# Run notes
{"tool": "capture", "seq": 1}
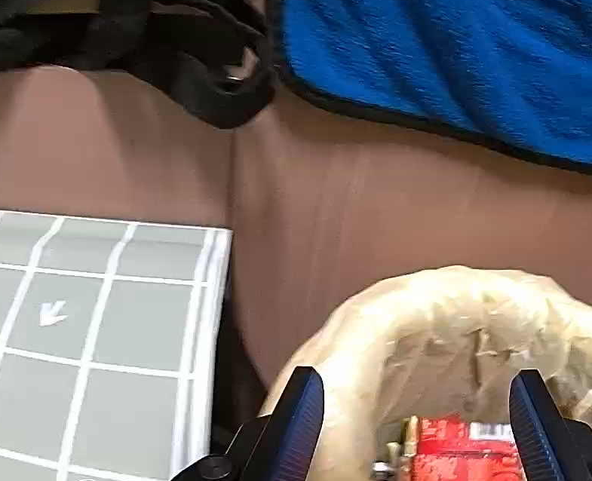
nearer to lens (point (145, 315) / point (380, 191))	point (145, 315)
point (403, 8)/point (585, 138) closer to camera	point (403, 8)
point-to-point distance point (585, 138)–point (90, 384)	11 inches
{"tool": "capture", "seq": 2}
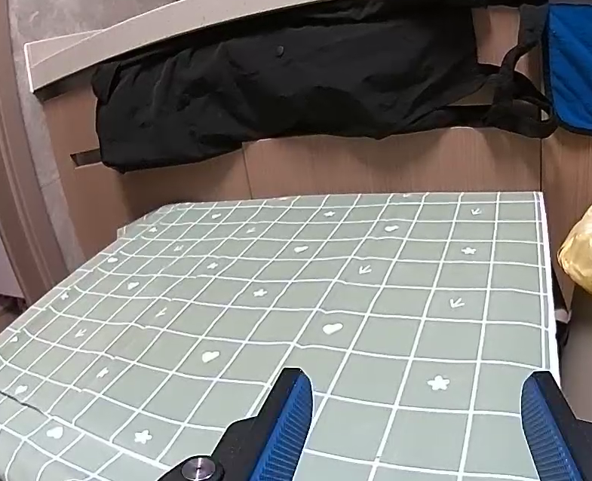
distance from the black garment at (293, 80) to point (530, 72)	12 inches
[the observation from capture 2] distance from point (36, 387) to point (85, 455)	5 inches
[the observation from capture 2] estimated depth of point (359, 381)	12 inches
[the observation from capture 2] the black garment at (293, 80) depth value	24 inches
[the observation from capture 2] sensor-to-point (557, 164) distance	21 inches
